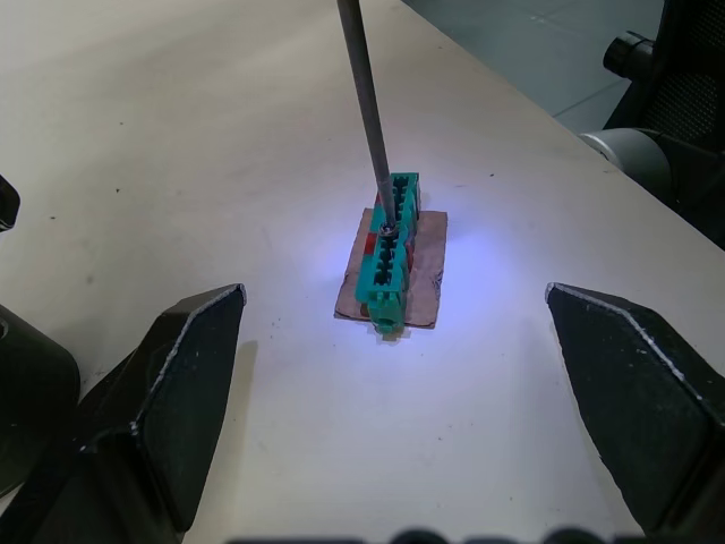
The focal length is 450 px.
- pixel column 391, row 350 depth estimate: 0.115 m
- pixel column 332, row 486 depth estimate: 0.098 m
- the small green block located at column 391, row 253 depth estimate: 0.119 m
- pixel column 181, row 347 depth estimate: 0.070 m
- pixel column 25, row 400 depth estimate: 0.108 m
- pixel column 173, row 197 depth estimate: 0.167 m
